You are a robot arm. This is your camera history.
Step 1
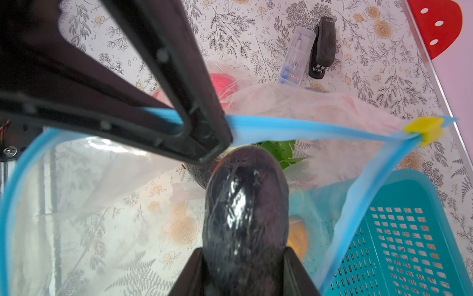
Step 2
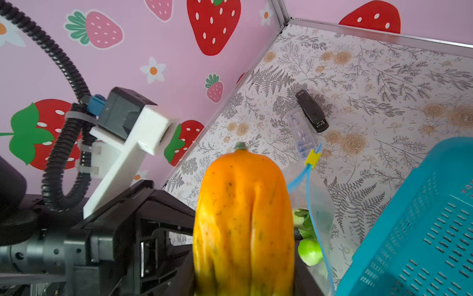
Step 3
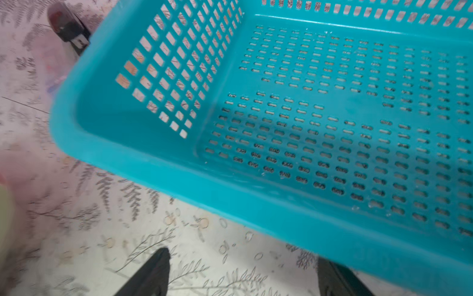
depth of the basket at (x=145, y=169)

0.091 m

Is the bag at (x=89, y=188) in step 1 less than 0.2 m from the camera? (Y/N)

N

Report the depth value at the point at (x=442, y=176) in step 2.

0.278 m

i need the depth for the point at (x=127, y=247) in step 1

0.315 m

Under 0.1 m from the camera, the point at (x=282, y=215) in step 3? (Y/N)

Y

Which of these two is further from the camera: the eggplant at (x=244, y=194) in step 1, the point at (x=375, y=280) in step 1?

the point at (x=375, y=280) in step 1

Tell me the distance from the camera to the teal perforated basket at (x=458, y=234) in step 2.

0.281 m

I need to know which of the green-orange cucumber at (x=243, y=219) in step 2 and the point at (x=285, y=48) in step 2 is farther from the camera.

the point at (x=285, y=48) in step 2

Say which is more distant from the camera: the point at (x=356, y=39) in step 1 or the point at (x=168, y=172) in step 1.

the point at (x=356, y=39) in step 1

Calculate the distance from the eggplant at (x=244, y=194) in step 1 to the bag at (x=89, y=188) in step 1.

0.345 m

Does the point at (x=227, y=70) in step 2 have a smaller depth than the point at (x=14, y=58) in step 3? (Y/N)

N

